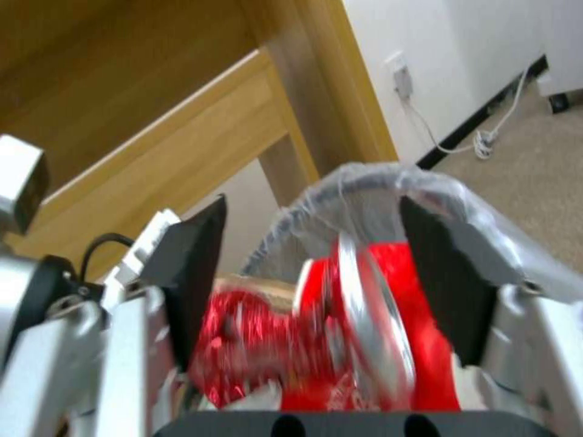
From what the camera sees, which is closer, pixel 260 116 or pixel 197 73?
pixel 260 116

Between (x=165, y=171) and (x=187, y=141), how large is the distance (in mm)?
41

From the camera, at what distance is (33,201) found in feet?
0.69

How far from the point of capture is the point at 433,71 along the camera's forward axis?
1.28 m

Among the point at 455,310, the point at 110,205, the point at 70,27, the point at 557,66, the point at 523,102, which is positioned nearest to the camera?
the point at 455,310

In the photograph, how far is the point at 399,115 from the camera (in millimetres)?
1247

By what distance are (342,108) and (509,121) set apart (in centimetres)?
101.9

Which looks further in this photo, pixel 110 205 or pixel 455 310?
pixel 110 205

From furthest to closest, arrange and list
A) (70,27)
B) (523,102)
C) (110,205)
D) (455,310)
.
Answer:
1. (523,102)
2. (70,27)
3. (110,205)
4. (455,310)

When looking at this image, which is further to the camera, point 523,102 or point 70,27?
point 523,102

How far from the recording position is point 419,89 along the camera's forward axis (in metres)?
1.27

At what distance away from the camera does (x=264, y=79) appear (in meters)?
0.41

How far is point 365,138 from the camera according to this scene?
1.406 ft

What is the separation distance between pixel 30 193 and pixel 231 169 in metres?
0.23

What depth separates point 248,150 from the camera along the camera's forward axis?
0.42 meters

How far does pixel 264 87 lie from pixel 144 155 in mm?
174

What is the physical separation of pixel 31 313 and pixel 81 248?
0.757 feet

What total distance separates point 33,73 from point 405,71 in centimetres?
119.5

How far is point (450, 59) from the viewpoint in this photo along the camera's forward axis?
51.42 inches

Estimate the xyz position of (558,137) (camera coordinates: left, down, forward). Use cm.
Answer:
(-77.2, -17.7, 85.1)

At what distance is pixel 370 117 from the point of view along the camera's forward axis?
0.42 m

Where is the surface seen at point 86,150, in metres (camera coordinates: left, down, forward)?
(0.454, -0.112, 0.643)

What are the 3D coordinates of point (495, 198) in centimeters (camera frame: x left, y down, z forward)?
(-55.2, -4.0, 80.0)
